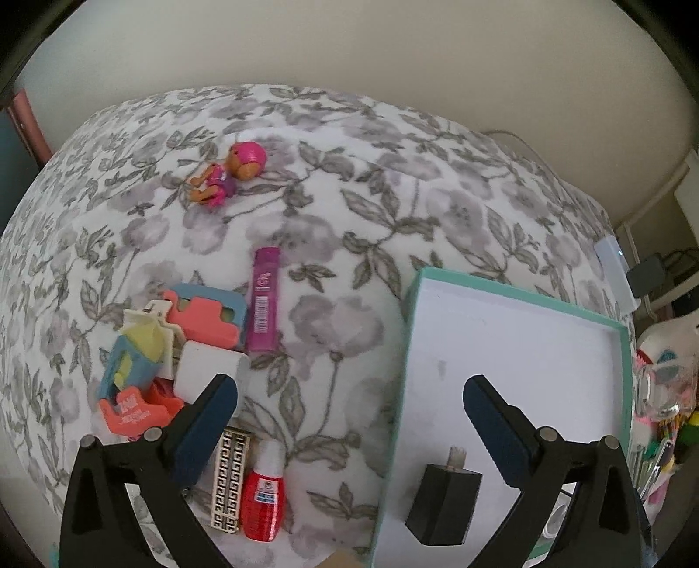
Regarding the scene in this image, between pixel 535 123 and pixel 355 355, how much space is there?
0.453m

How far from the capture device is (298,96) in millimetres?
314

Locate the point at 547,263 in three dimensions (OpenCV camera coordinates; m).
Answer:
(0.224, -0.041, 0.239)

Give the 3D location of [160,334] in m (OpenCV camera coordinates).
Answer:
(-0.118, 0.021, 0.138)

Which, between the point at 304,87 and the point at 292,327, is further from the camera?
the point at 304,87

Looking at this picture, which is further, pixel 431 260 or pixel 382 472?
pixel 431 260

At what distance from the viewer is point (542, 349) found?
7.79 inches

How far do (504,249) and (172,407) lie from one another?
0.315 meters

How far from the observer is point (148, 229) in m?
0.211

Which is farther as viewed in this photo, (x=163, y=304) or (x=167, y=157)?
(x=167, y=157)

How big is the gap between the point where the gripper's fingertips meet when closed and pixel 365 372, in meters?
0.057

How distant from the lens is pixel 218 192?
0.701ft

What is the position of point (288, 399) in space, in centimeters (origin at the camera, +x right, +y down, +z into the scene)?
(-4.1, 6.8, 17.2)

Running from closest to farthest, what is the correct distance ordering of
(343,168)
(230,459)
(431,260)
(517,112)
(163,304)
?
(230,459) < (163,304) < (431,260) < (343,168) < (517,112)

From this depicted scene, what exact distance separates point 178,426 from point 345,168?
255 millimetres

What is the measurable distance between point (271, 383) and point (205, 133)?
332 millimetres

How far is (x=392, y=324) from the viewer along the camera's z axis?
0.653ft

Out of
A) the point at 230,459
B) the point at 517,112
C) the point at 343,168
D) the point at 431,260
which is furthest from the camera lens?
the point at 517,112

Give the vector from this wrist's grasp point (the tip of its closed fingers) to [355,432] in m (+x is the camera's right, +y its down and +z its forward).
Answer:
(0.005, 0.055, 0.038)

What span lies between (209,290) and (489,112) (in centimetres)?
45.6

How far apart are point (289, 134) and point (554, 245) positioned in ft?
1.124

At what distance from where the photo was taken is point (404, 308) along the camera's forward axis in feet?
0.671

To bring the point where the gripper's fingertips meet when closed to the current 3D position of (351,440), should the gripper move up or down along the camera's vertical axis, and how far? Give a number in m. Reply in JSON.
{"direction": "down", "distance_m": 0.061}

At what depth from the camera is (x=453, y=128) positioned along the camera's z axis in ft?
1.032

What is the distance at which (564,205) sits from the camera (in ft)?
0.951

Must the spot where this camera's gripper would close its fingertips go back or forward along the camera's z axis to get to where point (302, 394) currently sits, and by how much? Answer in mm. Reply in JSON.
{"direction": "forward", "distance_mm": 44}

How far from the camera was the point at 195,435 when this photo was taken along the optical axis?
0.069 meters
